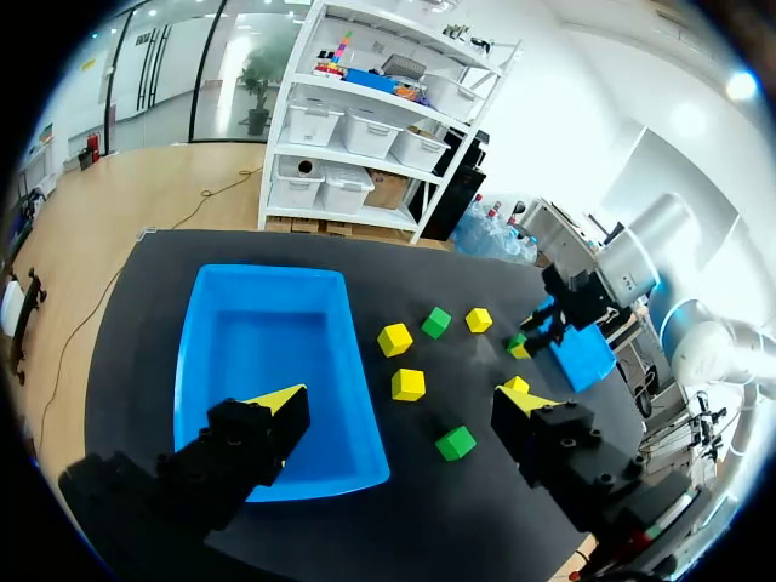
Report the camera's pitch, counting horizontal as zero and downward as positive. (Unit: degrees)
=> 42
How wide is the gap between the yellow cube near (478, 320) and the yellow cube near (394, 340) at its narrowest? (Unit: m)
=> 0.14
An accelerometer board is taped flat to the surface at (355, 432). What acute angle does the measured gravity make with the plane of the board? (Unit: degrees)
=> 5
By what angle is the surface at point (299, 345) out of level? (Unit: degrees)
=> 1
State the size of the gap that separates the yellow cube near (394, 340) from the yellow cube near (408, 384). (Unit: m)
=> 0.03
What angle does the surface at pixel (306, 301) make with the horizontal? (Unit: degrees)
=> 89
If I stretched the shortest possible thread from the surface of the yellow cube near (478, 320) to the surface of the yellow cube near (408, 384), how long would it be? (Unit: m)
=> 0.16
